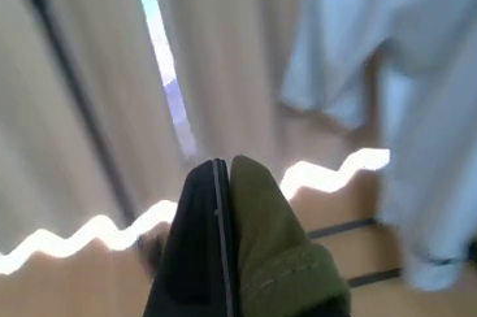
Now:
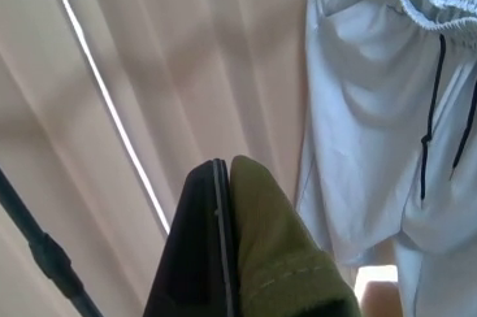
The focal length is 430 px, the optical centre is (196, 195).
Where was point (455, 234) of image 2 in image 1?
[435, 28]
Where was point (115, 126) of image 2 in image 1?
out of view
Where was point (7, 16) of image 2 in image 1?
out of view
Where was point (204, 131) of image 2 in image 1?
out of view
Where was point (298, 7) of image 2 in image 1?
out of view
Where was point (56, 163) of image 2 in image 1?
out of view
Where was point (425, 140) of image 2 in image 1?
out of view
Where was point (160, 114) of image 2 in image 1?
out of view
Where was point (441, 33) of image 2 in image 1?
out of view
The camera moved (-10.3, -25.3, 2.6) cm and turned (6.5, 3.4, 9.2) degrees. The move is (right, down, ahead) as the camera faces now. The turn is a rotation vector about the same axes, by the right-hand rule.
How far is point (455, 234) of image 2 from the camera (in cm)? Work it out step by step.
Match in image 1: (435, 28)
Lens distortion: small
Corrected for the turn = (435, 28) rotated by (-6.5, -3.4, -9.2) degrees = (370, 54)
Disparity in y = 54 - 234 = -180 px
Pixels from centre = 54 - 195 = -141 px
Depth = (focal length × move down - pixels from centre × move ahead) / disparity = (430 × (-25.3) - (-141) × 2.6) / (-180) = (-10879 - (-366.6)) / (-180) = -10512.4 / (-180) = 58.4 cm
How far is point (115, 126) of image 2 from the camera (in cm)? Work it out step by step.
Match in image 1: out of view, so can't triangulate
Depth by eye ≈ 79.9 cm
